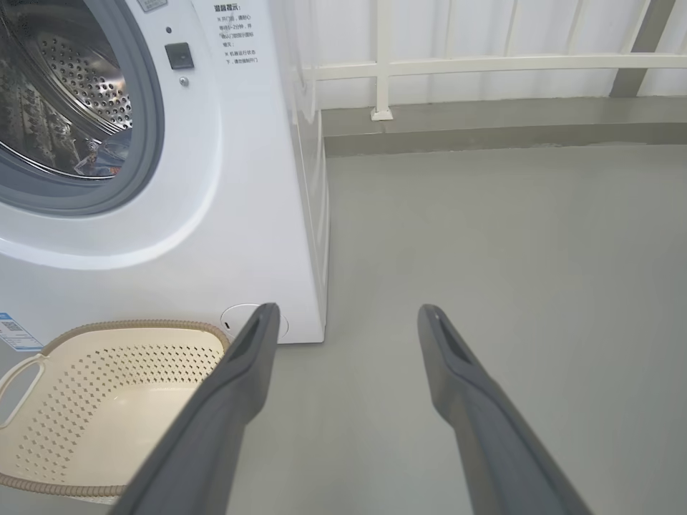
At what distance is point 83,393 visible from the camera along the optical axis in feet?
1.684

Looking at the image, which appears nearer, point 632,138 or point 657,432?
point 657,432

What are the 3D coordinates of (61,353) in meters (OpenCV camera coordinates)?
(-0.398, 0.136, 0.480)

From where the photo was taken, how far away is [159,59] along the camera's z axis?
31.5 cm

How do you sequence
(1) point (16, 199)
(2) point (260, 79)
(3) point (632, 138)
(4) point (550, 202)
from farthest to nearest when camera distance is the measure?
(3) point (632, 138) > (4) point (550, 202) > (1) point (16, 199) > (2) point (260, 79)

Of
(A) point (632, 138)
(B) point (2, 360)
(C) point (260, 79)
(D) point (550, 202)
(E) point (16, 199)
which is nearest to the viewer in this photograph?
(C) point (260, 79)

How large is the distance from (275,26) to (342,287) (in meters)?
0.464

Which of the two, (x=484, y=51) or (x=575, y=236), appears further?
(x=484, y=51)

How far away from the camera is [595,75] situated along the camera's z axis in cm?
110.6

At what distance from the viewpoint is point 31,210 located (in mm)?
428

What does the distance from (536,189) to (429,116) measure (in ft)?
1.335

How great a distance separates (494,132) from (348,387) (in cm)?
84.2

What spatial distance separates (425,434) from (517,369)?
17.4cm

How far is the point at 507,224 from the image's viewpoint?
77.3cm

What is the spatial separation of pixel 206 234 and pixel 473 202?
2.097ft

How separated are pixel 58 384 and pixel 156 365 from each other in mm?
126

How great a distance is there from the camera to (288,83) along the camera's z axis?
334mm

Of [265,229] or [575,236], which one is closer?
[265,229]

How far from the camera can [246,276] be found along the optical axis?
1.546 ft

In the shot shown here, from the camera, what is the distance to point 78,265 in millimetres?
467

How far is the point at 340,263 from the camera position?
0.722 metres

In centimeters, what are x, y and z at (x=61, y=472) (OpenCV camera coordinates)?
(-38.4, 29.3, 45.7)

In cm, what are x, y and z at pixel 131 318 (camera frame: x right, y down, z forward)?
(-32.7, 9.4, 53.4)
